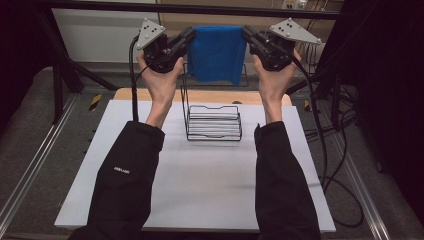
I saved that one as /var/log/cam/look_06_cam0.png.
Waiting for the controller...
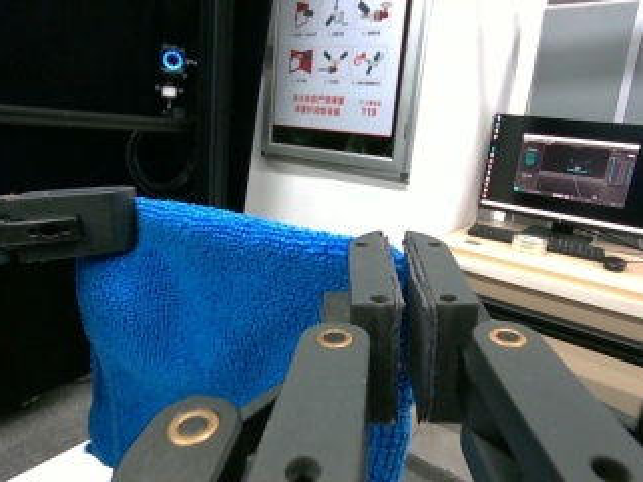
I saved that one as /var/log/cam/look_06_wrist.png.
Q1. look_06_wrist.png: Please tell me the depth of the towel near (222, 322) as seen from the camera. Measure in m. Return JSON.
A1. {"estimate_m": 0.17}

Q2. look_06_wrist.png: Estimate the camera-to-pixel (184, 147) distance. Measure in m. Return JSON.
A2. {"estimate_m": 1.54}

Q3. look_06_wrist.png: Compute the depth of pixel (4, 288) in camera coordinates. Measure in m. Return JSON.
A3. {"estimate_m": 1.37}

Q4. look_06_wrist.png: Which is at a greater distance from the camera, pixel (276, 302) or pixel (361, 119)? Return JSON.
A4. {"estimate": "pixel (361, 119)"}

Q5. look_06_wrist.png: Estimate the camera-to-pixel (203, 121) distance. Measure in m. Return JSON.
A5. {"estimate_m": 1.44}

